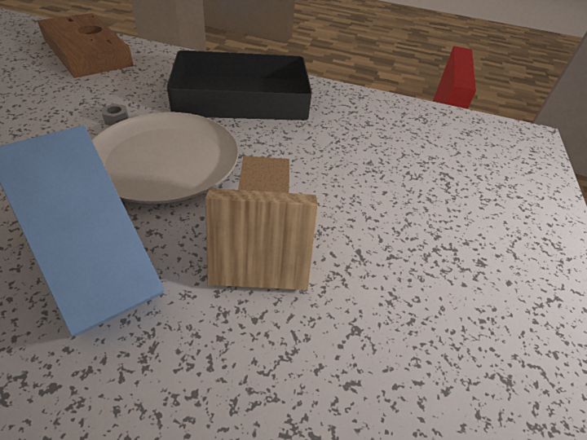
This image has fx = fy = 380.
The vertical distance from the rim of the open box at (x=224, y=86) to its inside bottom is 1.7 inches.
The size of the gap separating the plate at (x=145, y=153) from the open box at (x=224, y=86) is 0.6 inches.
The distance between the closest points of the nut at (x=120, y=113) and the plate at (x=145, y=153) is 0.6 inches.
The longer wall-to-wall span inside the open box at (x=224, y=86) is 8.3 inches.
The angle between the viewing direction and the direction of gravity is 44°.
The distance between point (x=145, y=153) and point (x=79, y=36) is 13.4 inches.
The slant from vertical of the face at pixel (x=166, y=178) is 90°.
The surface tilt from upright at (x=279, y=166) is 90°.
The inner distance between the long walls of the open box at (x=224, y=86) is 5.3 inches.
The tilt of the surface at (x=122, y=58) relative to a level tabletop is 90°.
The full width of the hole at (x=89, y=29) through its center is 1.7 inches.
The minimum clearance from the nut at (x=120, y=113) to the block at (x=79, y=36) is 5.6 inches.
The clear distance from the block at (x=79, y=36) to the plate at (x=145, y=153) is 7.5 inches.
